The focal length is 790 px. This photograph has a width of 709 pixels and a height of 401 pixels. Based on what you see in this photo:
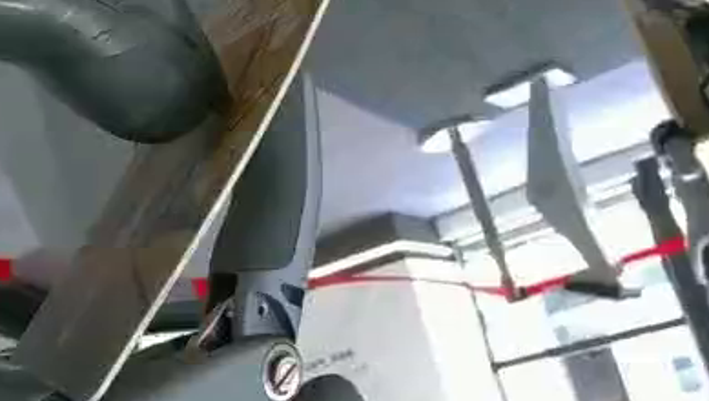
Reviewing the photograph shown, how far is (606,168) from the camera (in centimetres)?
525.6

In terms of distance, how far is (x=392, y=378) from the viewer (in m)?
5.195

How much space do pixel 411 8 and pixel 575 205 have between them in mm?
1235

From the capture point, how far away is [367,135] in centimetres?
384.5

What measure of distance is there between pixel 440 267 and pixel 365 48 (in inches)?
116.71

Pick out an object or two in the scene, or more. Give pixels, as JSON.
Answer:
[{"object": "card", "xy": [212, 144]}]

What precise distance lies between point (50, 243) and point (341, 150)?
2.904 m

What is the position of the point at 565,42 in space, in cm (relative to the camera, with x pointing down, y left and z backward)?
(-63.8, -82.8, -339.6)

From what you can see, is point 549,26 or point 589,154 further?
point 589,154

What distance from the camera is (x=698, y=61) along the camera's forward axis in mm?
1908

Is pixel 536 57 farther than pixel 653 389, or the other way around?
pixel 653 389

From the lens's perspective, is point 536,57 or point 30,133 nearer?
point 30,133

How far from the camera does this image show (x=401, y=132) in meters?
3.938

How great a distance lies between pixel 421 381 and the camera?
513.8cm

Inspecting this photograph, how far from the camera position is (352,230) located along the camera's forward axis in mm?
5613

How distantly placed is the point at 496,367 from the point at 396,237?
45.15 inches

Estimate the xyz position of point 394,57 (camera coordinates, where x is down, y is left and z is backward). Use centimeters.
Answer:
(-54.0, -13.7, -305.3)

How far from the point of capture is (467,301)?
223.99 inches
